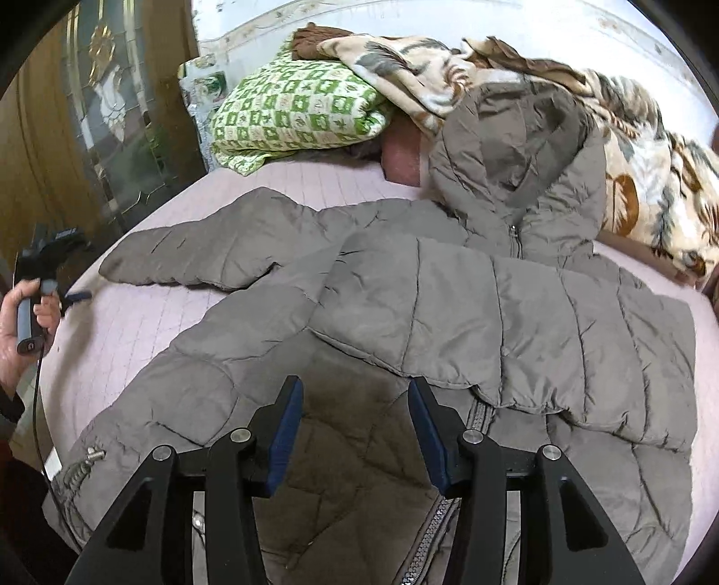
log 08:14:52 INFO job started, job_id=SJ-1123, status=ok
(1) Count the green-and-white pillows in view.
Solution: There is one green-and-white pillow.
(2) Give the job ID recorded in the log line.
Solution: The job ID is SJ-1123.
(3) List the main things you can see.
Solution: A grey quilted hooded jacket, a green-and-white pillow, a patterned blanket, a bed with a pale pink cover, a brown wooden panel with a decorated pane, and a hand holding a dark device.
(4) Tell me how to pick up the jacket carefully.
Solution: Grip a thick fold of the fabric firmly and lift slowly, keeping clear of the zips so they don't snag.
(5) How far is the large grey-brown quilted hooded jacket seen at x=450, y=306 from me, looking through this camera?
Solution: As far as I can tell, the large grey-brown quilted hooded jacket seen at x=450, y=306 is 19.7 centimeters from the camera.
